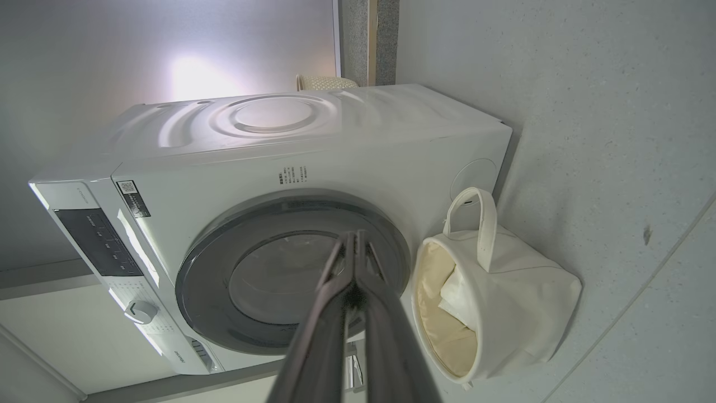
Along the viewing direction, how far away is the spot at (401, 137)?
About 19 inches.
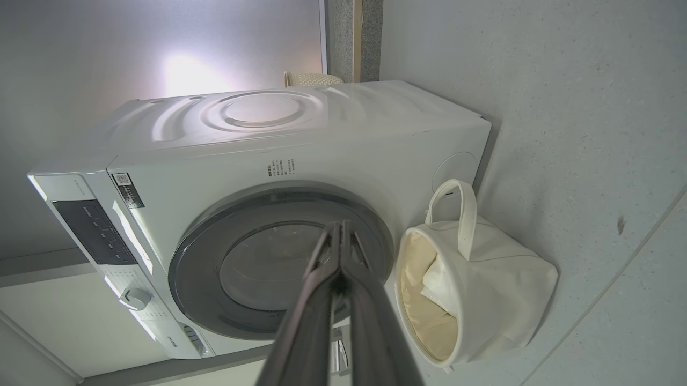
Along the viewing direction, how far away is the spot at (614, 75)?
About 13 inches.
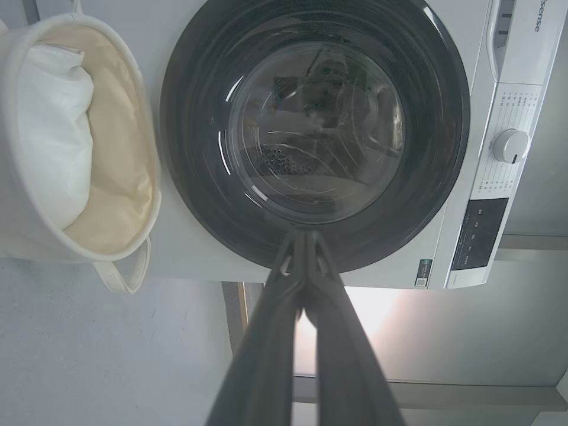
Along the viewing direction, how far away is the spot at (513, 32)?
About 14 inches.
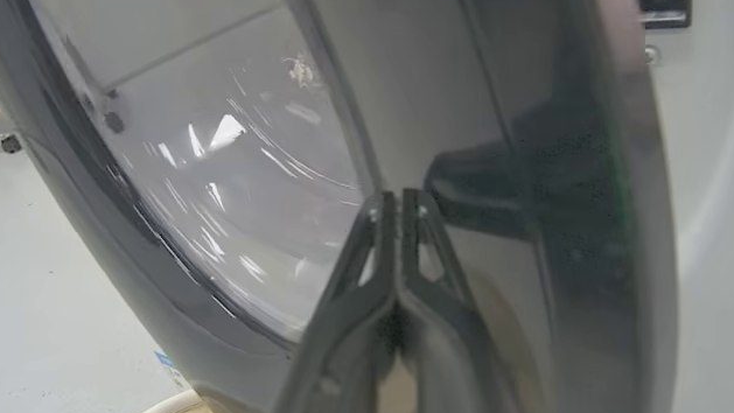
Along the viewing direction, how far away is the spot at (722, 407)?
About 10 inches.
